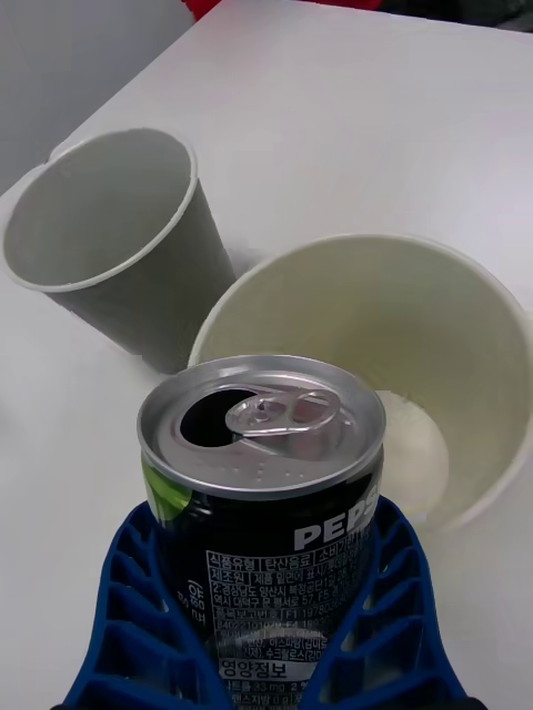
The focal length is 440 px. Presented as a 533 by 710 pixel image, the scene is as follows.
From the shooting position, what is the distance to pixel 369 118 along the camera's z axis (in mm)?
686

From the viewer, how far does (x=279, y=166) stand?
691 millimetres

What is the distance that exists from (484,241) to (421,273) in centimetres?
28.7

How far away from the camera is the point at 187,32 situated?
39.17 inches

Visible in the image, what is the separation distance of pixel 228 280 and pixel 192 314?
0.217 ft

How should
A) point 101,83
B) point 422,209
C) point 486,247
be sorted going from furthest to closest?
point 101,83 → point 422,209 → point 486,247

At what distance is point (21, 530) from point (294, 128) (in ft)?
2.344

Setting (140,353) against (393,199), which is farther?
(393,199)

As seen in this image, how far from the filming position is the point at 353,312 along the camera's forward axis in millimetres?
366

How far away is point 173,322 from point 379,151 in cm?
42.5

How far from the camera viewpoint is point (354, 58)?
30.30 inches

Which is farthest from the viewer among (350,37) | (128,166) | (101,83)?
(101,83)

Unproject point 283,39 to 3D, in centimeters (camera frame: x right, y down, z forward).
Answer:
(4.4, -64.0, 86.3)

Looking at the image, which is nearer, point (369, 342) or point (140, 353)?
point (369, 342)

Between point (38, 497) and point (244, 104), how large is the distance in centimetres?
73.2

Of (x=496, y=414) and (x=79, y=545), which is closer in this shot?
(x=496, y=414)

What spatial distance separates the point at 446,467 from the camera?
416 millimetres

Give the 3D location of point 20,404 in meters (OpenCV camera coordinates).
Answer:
(-0.340, 0.065, 0.610)

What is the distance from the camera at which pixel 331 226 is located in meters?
0.604

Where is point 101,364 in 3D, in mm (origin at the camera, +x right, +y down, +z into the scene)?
(-224, 8, 610)

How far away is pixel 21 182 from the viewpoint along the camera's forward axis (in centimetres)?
89.4

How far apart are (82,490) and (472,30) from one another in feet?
3.030

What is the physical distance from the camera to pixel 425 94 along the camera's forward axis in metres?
0.676
